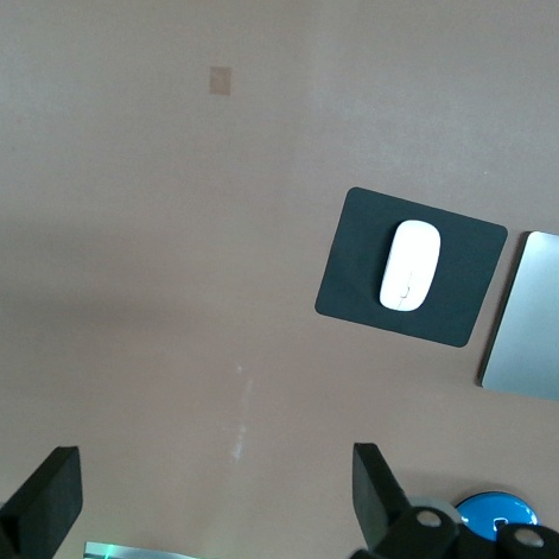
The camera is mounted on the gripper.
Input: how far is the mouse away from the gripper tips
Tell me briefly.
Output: My estimate: 44.6 centimetres.
